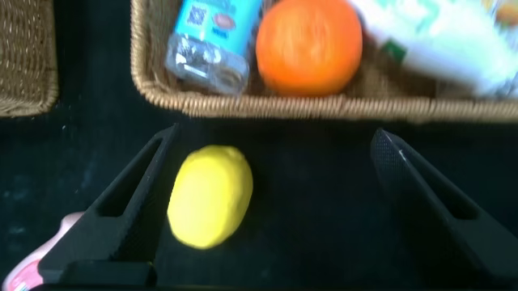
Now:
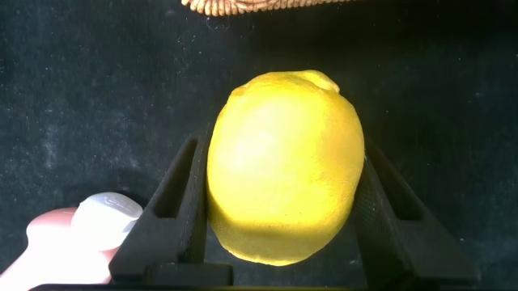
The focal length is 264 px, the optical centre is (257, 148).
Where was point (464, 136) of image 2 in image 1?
[323, 192]
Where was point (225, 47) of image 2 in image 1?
[197, 132]
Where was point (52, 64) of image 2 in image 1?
[104, 129]
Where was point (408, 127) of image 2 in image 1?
[292, 184]
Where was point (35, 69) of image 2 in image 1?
[94, 131]
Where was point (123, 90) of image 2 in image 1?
[139, 147]
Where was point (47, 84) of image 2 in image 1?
[98, 139]
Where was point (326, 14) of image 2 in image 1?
[248, 122]
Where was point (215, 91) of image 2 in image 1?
[188, 154]
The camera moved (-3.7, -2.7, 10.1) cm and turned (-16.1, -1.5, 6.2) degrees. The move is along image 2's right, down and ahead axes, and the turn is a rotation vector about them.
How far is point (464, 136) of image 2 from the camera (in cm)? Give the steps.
Match in image 1: (323, 192)
Lens distortion: small
With the camera's turn undone = (323, 192) rotated by (16.1, 1.5, -6.2) degrees = (331, 110)
Disparity in x = 331 − 464 = -133 px
Pixels from centre = 331 − 257 = 74 px
Depth = (focal length × move right − pixels from centre × move ahead) ÷ disparity = (264 × (-3.7) − 74 × 10.1) ÷ (-133) = (-976.8 − 747.4) ÷ (-133) = -1724.2 ÷ (-133) = 13.0 cm
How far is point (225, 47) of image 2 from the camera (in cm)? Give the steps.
Match in image 1: (197, 132)
Lens distortion: small
With the camera's turn undone = (197, 132) rotated by (16.1, 1.5, -6.2) degrees = (196, 61)
Disparity in x = 196 − 225 = -29 px
Pixels from centre = 196 − 257 = -61 px
Depth = (focal length × move right − pixels from centre × move ahead) ÷ disparity = (264 × (-3.7) − (-61) × 10.1) ÷ (-29) = (-976.8 − (-616.1)) ÷ (-29) = -360.7 ÷ (-29) = 12.4 cm
